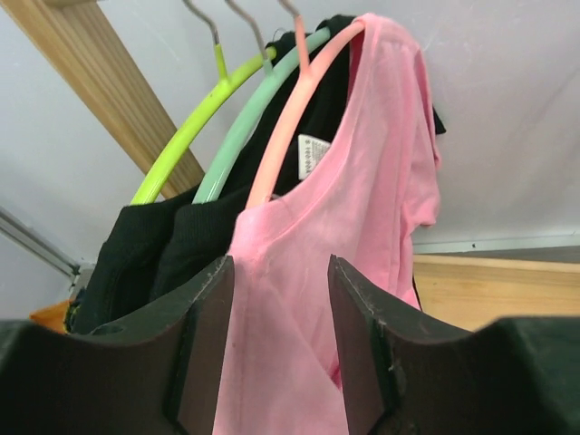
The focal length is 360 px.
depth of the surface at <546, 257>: 0.612 meters
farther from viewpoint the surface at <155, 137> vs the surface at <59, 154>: the surface at <59, 154>
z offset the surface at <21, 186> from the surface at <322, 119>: 0.401 meters
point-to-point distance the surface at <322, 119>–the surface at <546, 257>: 0.594 meters
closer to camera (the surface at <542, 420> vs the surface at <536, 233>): the surface at <542, 420>
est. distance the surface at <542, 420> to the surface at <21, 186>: 0.778 meters
